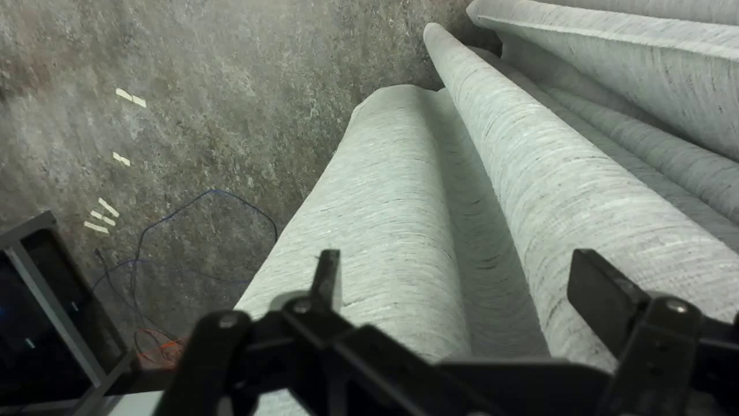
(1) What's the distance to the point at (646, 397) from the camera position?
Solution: 7.5 centimeters.
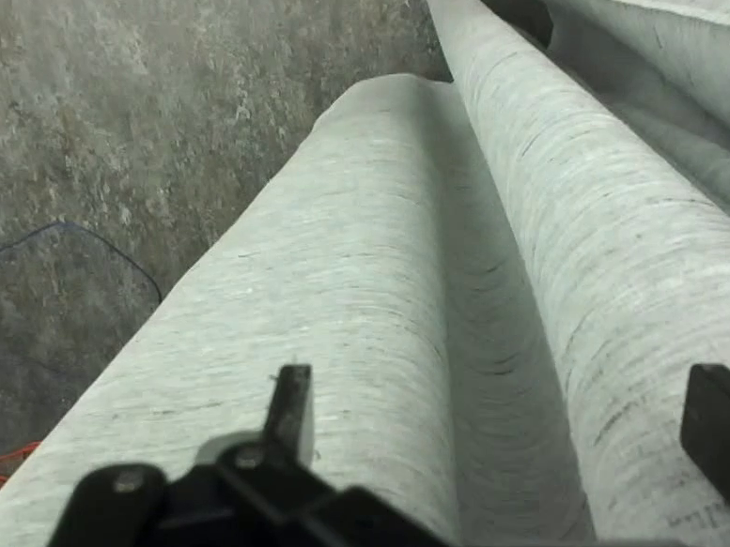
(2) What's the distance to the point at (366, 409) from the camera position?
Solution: 26.3 centimeters.
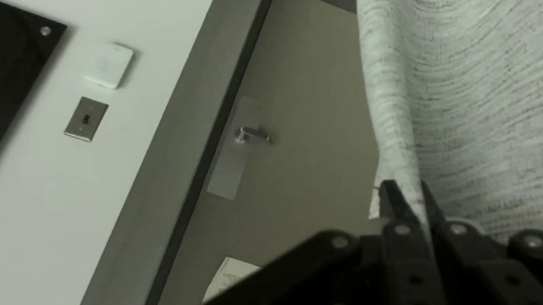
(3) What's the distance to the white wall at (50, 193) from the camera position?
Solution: 121.1 centimeters.
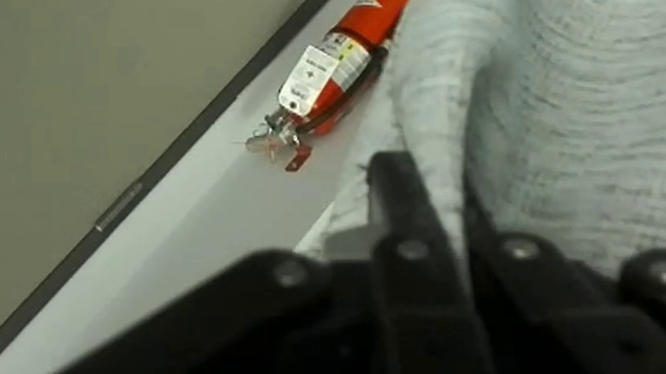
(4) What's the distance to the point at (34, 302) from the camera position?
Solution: 168.1 centimeters.
